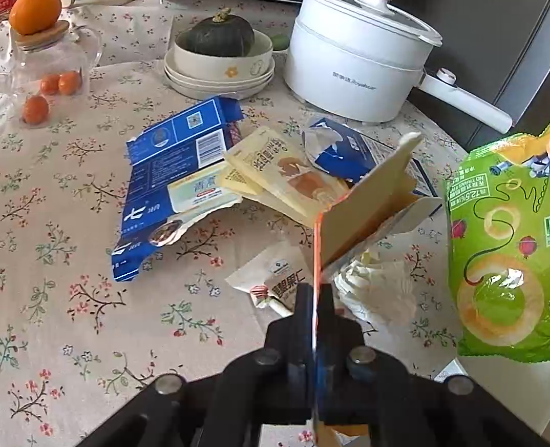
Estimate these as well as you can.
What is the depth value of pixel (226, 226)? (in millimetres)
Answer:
Looks like 306 mm.
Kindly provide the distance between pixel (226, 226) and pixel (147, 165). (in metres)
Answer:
Looks like 0.113 m.
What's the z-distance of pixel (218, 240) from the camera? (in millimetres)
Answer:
Pixel (218, 240) sits about 293 mm away.
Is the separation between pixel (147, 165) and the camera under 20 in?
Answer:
yep
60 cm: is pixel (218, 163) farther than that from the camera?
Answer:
nope
